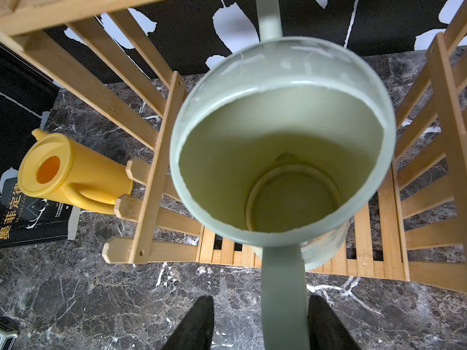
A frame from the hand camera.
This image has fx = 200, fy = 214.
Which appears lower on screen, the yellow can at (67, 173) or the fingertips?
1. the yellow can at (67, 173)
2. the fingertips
2

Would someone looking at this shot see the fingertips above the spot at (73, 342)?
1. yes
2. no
1

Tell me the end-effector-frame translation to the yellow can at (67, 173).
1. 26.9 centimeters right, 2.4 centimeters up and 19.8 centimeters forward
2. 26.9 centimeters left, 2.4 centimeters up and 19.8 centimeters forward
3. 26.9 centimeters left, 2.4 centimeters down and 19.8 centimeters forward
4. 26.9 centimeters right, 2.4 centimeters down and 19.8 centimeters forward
3

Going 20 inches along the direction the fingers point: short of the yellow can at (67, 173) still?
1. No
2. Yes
1

